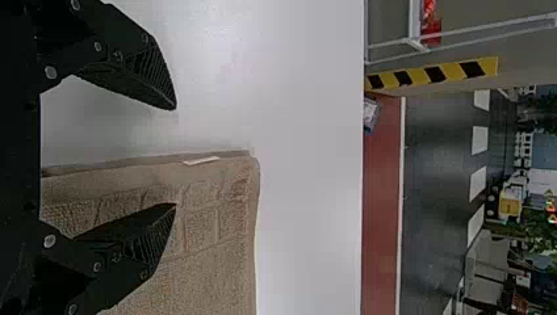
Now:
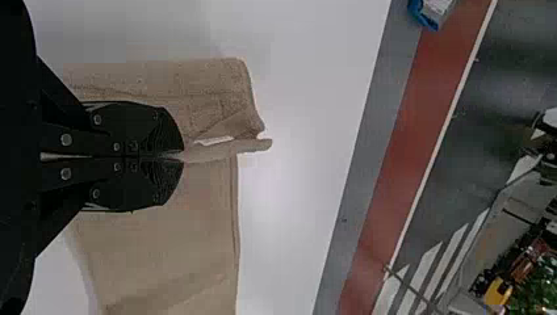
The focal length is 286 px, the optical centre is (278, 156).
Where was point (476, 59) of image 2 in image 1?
[405, 147]
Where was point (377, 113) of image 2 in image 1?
hidden
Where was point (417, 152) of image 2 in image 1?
[384, 240]
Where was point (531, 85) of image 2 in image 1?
[452, 158]
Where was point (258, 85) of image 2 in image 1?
[263, 283]
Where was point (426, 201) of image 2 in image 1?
[406, 287]
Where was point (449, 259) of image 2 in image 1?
out of view
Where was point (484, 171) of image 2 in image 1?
[445, 240]
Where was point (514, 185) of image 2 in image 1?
[474, 247]
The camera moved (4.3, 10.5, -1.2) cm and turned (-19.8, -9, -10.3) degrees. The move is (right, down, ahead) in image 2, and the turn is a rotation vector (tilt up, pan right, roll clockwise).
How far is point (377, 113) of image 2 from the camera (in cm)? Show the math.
Same point in image 1: hidden, so can't triangulate
Depth by eye ≈ 195.9 cm
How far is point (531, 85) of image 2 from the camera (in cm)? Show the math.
Same point in image 1: (452, 158)
Lens distortion: small
Corrected for the turn = (452, 158) rotated by (19.8, 9, 10.3) degrees = (536, 92)
Parallax in y = 92 - 85 = 7 px, too small to triangulate
Depth by eye ≈ 374.0 cm
